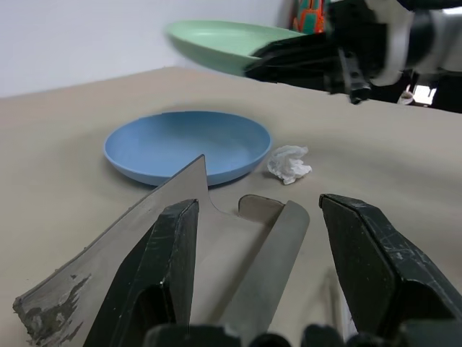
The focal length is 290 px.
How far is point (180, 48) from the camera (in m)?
0.259
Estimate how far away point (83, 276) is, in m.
0.125
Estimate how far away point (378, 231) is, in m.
0.070
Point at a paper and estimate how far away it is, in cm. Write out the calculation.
Location: (286, 165)
Edges: (267, 168), (302, 161)
Size in the image = √((302 − 267)² + (168 − 161)²) = 36 px
True size ≈ 3.7 cm
Distance from the camera = focal length × true size / size in the image = 290 × 3.7 / 36 = 29.8 cm
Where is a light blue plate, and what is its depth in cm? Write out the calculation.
Location: (149, 148)
Edges: (104, 148), (269, 148)
Size in the image = 269 − 104 = 165 px
True size ≈ 17.6 cm
Distance from the camera = focal length × true size / size in the image = 290 × 17.6 / 165 = 30.9 cm
